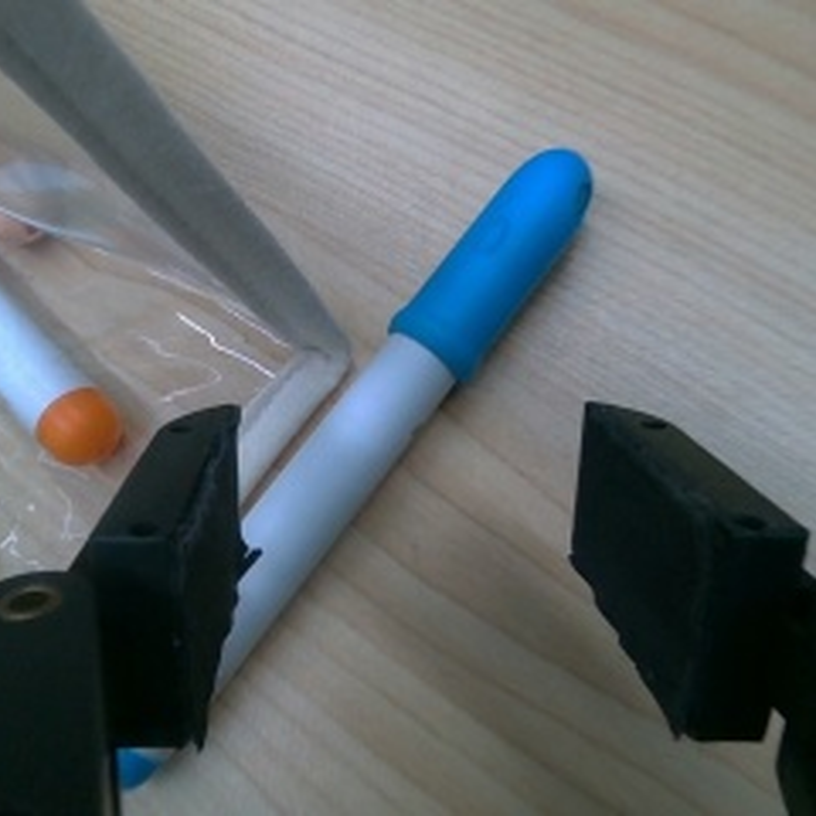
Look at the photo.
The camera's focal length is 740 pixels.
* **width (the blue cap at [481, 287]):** 15 mm
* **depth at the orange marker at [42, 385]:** 138 mm
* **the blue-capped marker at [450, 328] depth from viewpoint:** 125 mm
